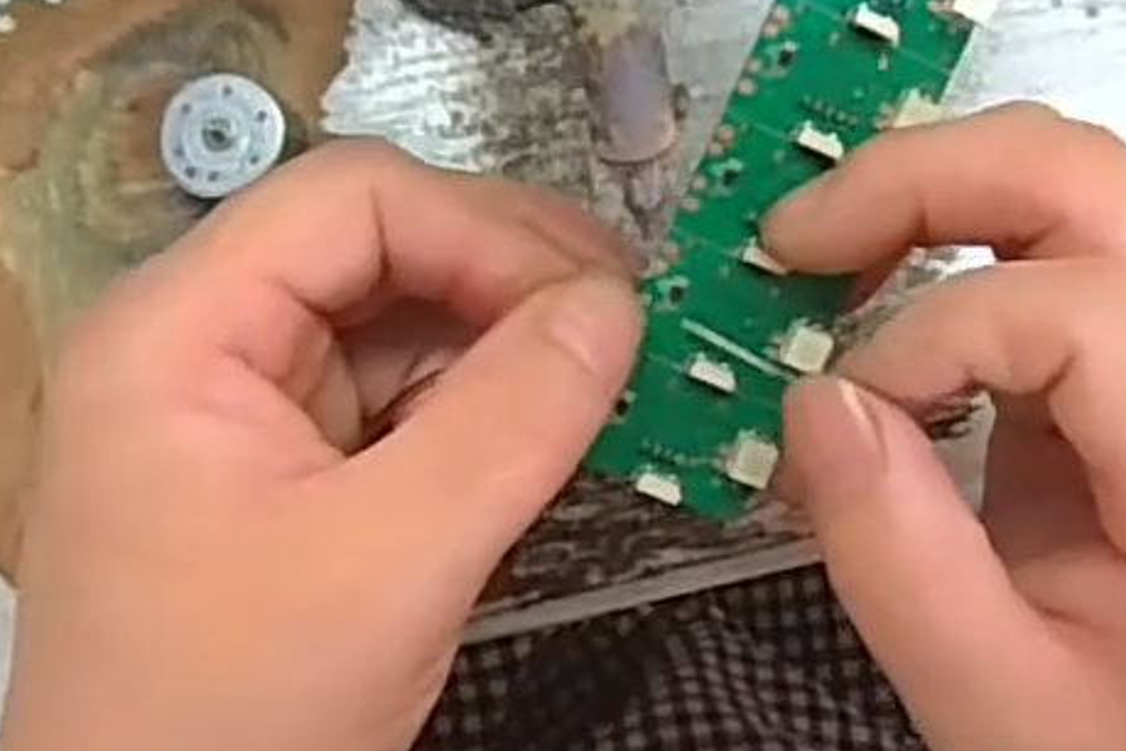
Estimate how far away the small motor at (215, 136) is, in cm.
27.1
